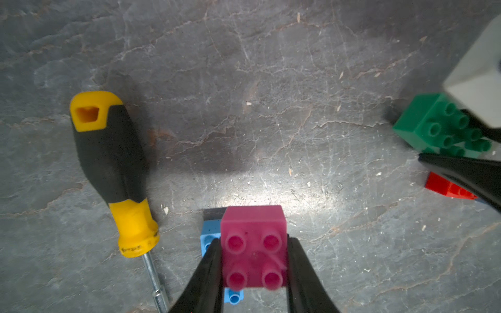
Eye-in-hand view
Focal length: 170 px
Wrist camera view: which way, up or down, to aim the gripper at the short pink brick at (253,244)?
It's up.

